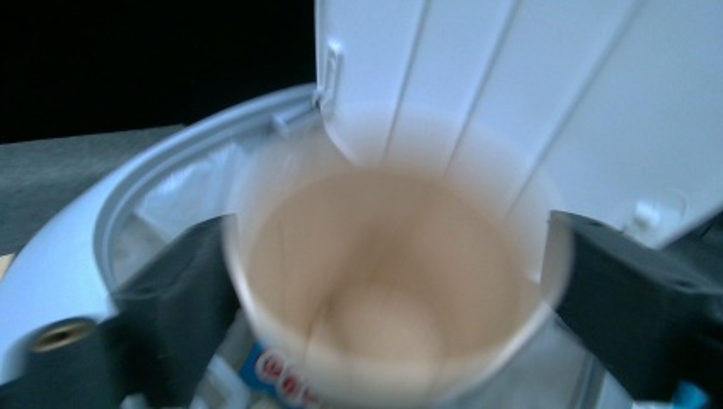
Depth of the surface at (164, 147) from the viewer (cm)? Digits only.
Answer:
15.4
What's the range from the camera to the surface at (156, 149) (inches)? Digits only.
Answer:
6.0
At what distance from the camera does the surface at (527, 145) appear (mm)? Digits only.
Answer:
143
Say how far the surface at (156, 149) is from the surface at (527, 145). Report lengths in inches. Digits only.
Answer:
5.9
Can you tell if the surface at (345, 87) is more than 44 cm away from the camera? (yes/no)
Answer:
no
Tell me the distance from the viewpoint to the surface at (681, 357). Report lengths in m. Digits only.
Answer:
0.063
